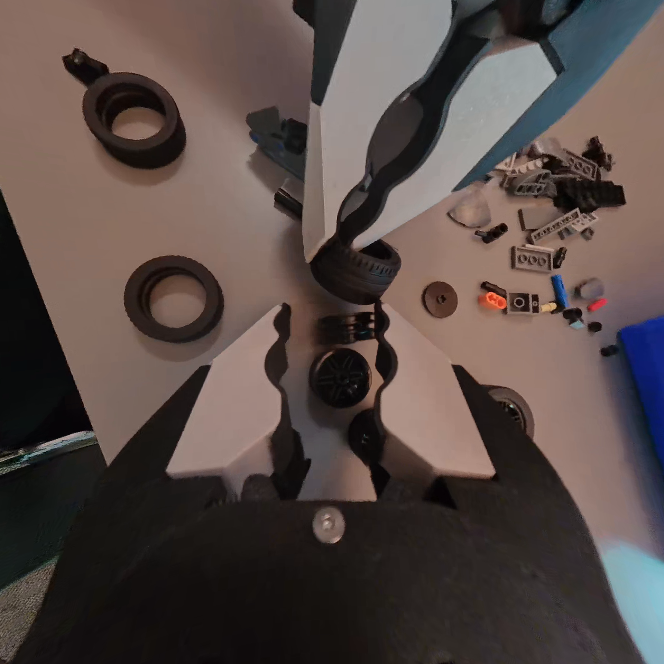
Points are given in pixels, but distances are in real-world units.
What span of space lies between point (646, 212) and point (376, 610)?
344 millimetres

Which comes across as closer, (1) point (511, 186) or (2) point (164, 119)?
(2) point (164, 119)

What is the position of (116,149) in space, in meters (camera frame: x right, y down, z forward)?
(-0.107, -0.090, 0.138)

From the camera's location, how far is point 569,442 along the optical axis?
7.52 inches

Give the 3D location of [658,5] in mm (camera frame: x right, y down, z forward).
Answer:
(88, -88, 75)

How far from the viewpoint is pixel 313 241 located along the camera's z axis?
4.88 inches

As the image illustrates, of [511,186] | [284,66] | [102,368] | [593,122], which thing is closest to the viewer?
[102,368]

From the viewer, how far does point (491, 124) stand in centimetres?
9.3

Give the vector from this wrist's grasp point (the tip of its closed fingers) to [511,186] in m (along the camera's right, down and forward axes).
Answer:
(0.126, -0.088, 0.044)

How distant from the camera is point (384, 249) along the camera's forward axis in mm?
145

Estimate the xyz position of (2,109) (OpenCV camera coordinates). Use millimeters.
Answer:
(-164, -111, 139)

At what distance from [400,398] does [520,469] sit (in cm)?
3.1

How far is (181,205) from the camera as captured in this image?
6.02 inches

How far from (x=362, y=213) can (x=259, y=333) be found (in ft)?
0.224

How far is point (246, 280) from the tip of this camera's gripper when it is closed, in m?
0.051

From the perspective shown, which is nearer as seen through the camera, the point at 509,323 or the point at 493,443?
the point at 493,443

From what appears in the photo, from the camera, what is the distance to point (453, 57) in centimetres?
8.7

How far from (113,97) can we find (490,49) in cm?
17.3

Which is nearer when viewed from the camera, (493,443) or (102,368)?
(493,443)

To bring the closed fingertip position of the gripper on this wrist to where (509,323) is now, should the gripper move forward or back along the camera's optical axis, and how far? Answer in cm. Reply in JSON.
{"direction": "forward", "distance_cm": 3.8}

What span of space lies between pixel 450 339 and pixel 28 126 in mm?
257

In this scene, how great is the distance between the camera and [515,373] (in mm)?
188

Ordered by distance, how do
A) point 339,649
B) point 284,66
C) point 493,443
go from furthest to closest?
point 284,66 → point 493,443 → point 339,649

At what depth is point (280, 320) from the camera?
118 mm

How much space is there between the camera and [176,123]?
0.142 m

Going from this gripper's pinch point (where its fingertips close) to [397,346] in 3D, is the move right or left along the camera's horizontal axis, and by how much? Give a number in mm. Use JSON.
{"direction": "right", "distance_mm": 23}

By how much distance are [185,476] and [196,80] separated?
20.9 centimetres
